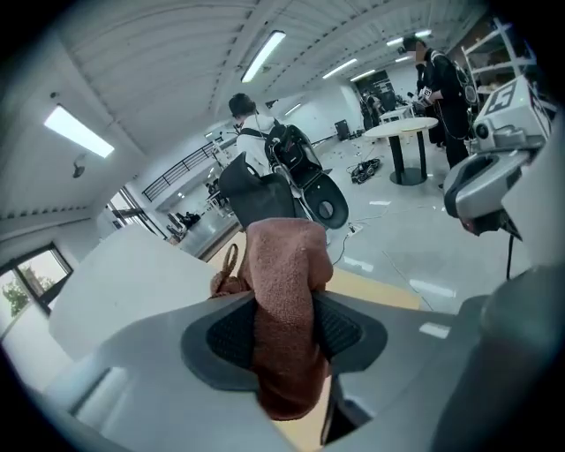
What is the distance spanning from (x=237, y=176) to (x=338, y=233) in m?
1.30

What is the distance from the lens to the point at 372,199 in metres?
1.58

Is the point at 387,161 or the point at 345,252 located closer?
the point at 345,252

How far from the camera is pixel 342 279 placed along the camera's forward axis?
319mm

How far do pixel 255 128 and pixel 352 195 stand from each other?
1.66 m

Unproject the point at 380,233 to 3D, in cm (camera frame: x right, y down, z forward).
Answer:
(99.9, 7.0, 116.0)

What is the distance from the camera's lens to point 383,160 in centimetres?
211.9

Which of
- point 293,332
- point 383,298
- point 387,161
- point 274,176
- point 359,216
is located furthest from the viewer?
point 387,161

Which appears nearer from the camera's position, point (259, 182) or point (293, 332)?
point (293, 332)

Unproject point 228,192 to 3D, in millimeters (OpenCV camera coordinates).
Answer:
(-306, -193, 719)

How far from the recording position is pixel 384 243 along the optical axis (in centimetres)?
106.7

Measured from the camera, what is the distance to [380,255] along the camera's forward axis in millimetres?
1014

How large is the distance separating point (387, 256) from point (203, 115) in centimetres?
439.6

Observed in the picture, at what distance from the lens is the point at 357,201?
171.9cm

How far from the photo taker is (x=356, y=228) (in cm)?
139.5

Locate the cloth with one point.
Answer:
(282, 256)

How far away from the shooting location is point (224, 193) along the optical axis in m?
0.74

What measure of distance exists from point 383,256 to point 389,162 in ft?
6.80
